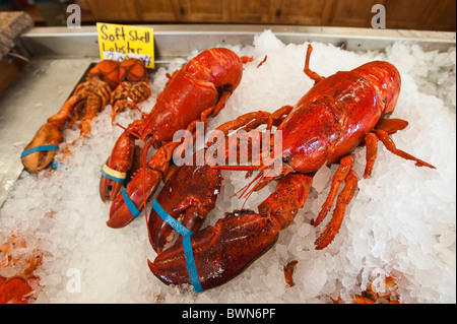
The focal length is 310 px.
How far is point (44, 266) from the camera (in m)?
0.423
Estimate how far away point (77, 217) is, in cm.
46.4
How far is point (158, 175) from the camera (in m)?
0.430
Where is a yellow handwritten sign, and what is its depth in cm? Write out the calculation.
Location: (126, 43)
Edges: (99, 36), (153, 50)
Size in pixels = √((153 - 99)² + (50 - 36)²) = 56 px
True size ≈ 11.0 cm
Distance from the camera = focal length · true size / size in pixels = 310 · 11.0 / 56 = 60.9 cm
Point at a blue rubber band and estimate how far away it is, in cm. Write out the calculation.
Location: (185, 245)
Edges: (155, 200), (202, 290)
Size in pixels = √((202 - 155)² + (290 - 200)²) = 102 px
True size ≈ 11.8 cm
Distance from the camera = focal length · true size / size in pixels = 310 · 11.8 / 102 = 35.9 cm
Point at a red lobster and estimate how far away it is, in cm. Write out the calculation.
Location: (300, 158)
Edges: (161, 280), (399, 75)
Size in pixels = √((399 - 161)² + (280 - 75)²) = 314 px
True size ≈ 39.1 cm
Distance from the camera = focal length · true size / size in pixels = 310 · 39.1 / 314 = 38.6 cm
